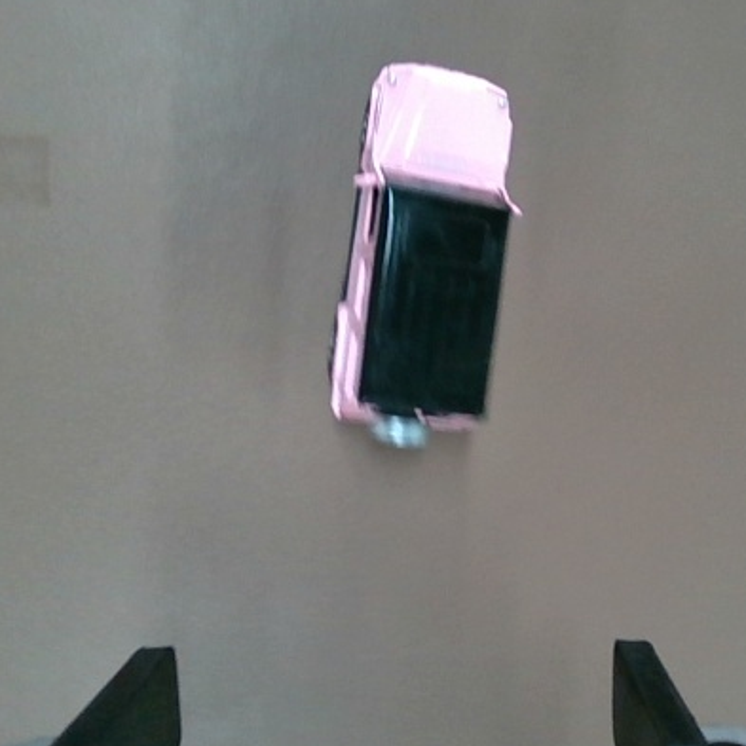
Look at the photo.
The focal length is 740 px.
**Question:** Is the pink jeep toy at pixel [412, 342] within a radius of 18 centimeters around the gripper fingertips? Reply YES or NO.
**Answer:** YES

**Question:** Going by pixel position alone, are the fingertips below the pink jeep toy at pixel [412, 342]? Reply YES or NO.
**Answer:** YES

